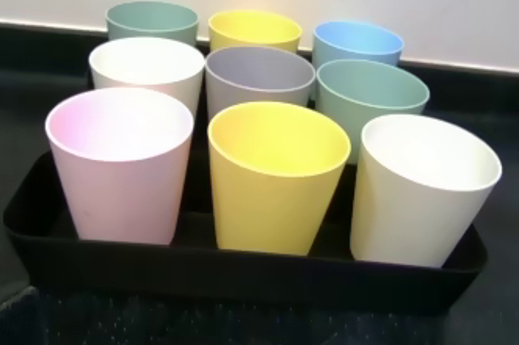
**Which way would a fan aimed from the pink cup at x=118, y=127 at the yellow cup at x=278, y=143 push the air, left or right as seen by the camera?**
Right

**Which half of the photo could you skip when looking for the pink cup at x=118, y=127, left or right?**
Right

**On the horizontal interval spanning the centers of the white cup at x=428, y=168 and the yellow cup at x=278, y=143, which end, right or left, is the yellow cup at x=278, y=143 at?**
Left

